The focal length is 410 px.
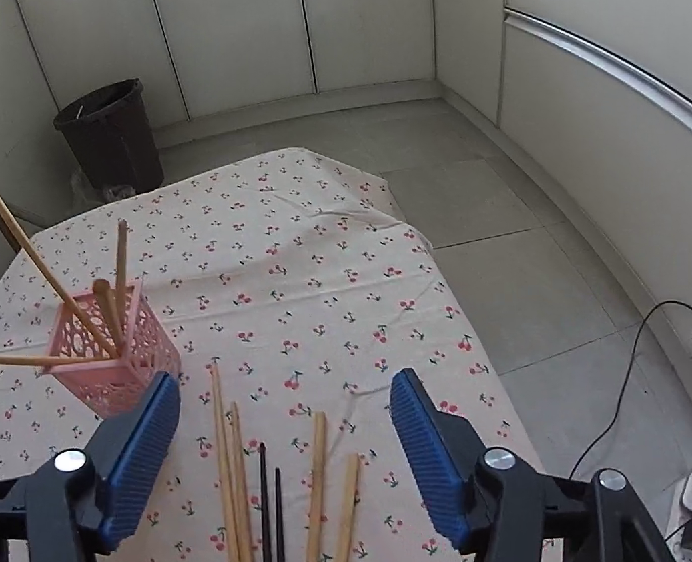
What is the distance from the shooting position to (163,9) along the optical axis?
865mm

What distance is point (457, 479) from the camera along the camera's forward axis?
0.07 metres

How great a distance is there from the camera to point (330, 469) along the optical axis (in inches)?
10.99

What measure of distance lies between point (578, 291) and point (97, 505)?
82.3cm

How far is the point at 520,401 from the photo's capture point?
575 mm

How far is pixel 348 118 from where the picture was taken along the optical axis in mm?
1231

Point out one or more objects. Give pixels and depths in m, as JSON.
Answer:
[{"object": "cherry-print tablecloth", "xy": [293, 291], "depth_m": 0.400}, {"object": "dark bin", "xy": [110, 137], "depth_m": 0.838}, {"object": "pink perforated holder", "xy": [113, 368], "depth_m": 0.236}]

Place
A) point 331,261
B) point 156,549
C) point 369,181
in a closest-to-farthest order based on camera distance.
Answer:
point 156,549 < point 331,261 < point 369,181

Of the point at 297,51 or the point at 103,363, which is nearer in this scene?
the point at 103,363

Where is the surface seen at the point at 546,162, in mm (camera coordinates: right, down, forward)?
(460, -260, 822)

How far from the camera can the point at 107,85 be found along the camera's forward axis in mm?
965

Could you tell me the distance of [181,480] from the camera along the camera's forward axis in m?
0.27

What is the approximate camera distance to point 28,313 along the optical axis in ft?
1.30

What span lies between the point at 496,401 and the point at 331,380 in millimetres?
138

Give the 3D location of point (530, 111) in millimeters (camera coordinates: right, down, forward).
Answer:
(431, -376, 811)

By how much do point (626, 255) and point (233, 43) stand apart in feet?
3.62

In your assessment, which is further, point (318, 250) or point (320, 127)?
point (320, 127)

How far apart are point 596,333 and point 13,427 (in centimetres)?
86.1
